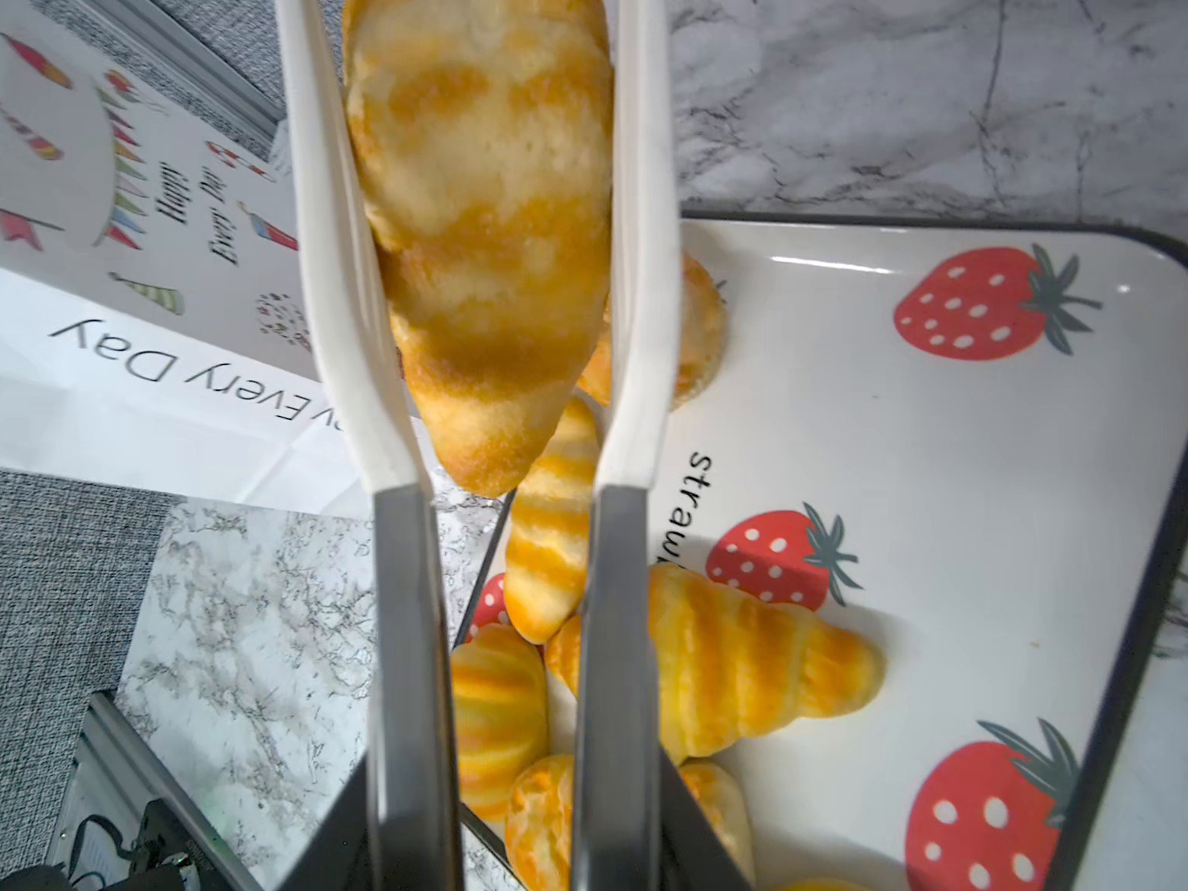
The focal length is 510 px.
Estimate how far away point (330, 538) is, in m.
0.44
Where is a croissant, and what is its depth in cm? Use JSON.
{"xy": [479, 84], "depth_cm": 9.8}
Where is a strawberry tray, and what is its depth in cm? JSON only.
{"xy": [938, 454], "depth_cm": 22.2}
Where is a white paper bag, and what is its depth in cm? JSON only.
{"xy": [86, 339], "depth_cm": 20.3}
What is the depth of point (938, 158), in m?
0.25
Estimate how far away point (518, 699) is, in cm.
27.6
